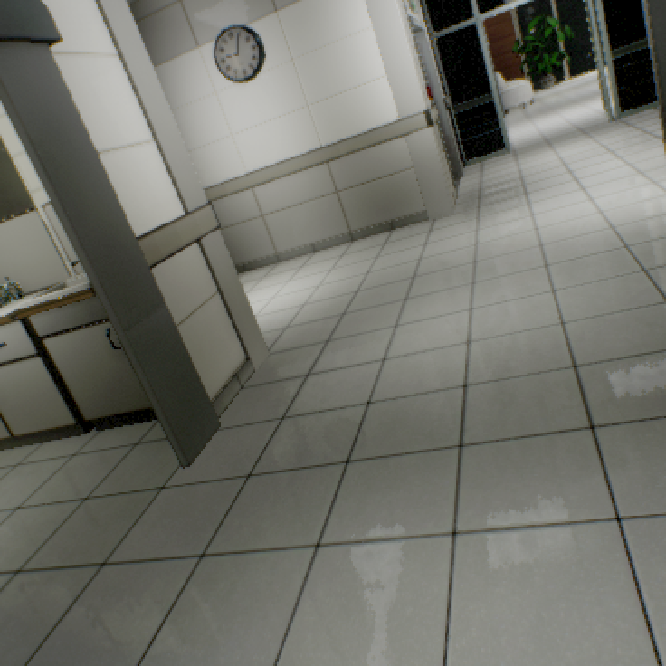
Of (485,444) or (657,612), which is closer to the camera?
(657,612)

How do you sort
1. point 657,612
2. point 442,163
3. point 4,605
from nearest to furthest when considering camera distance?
point 657,612
point 4,605
point 442,163

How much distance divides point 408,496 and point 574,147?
6.98 meters

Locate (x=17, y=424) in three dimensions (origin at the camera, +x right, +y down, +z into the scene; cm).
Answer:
(-221, 63, 403)

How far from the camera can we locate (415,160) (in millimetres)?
6374

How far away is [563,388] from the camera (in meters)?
2.52

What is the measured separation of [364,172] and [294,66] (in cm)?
138

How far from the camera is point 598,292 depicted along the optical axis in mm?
3301

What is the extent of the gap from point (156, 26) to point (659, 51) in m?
5.28

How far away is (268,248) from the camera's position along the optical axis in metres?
7.26

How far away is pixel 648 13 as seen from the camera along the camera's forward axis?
133 inches

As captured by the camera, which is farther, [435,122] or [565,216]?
[435,122]

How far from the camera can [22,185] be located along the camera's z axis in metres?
3.86

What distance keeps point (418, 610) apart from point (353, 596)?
229mm

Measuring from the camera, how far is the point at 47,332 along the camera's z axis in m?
3.61

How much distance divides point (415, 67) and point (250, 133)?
1997 mm

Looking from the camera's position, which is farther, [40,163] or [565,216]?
[565,216]

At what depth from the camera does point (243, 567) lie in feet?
7.03

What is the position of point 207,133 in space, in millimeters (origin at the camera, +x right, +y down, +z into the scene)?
(-1501, -2388, 6834)

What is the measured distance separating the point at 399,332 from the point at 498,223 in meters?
2.25

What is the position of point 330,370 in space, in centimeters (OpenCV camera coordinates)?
(-2, 22, 356)

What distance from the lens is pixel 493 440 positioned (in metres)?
2.34

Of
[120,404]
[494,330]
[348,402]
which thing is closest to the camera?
[348,402]
